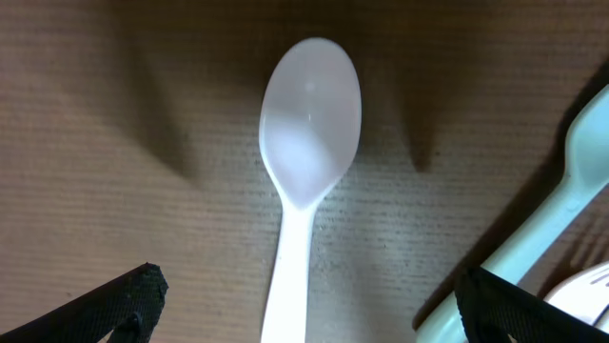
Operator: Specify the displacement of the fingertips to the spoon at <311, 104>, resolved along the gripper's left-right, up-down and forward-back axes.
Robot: 0.2 cm right, 4.8 cm up, 2.8 cm forward.
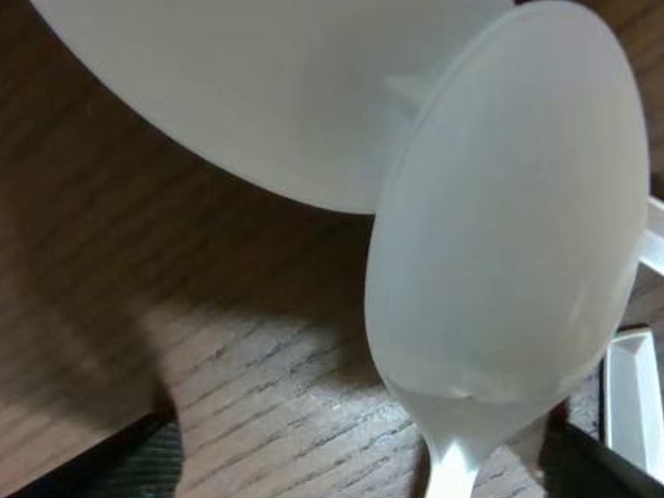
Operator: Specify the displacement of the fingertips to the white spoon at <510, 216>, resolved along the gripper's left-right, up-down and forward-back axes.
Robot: 2.1 cm right, 5.0 cm up, 0.7 cm back.
